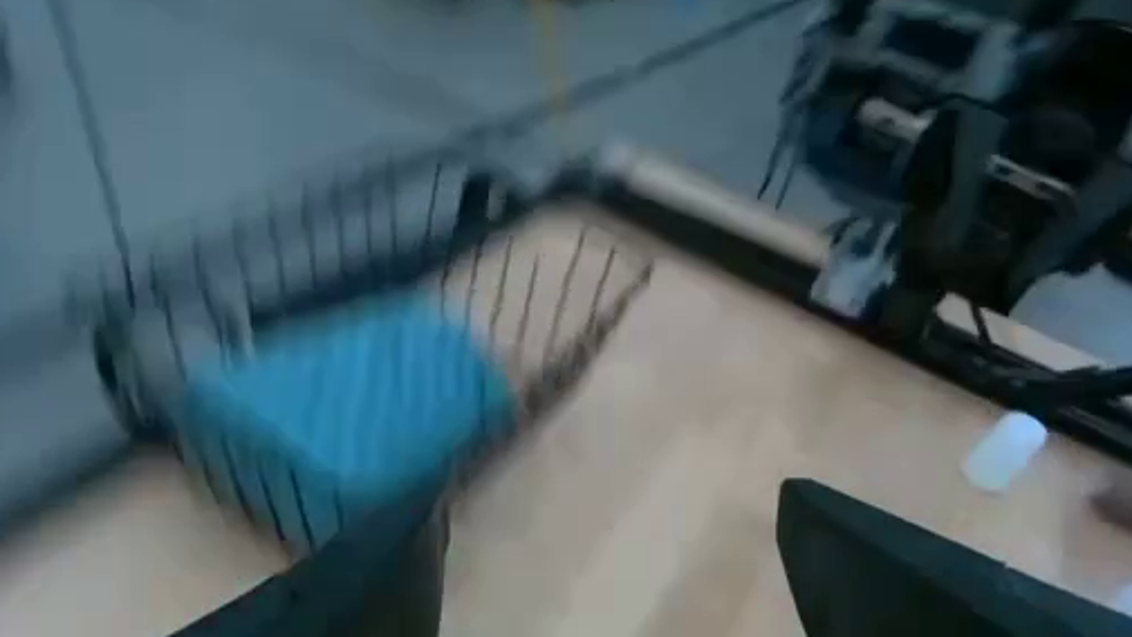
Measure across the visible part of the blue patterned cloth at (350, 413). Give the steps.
Real size ≈ 19.1 cm
Edge pixels: (209, 476), (484, 354)
Apparent size = √((484 - 209)² + (476 - 354)²) = 301 px
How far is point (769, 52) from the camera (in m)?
4.536
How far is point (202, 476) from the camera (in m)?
0.445
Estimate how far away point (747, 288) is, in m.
0.745
